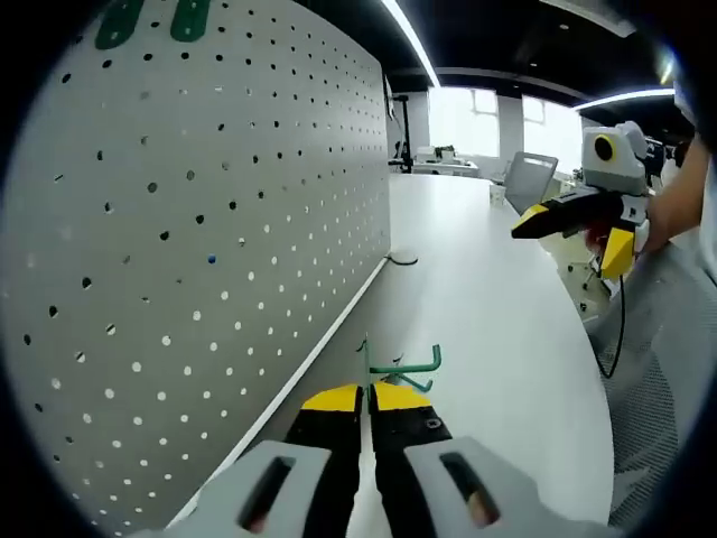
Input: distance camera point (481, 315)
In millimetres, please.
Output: 288 mm
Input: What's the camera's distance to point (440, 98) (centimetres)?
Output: 397 cm
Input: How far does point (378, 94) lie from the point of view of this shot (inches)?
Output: 12 in
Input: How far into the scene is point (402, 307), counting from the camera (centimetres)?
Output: 32 cm
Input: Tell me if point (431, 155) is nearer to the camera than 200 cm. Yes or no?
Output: no
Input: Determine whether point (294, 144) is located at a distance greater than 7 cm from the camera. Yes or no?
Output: yes
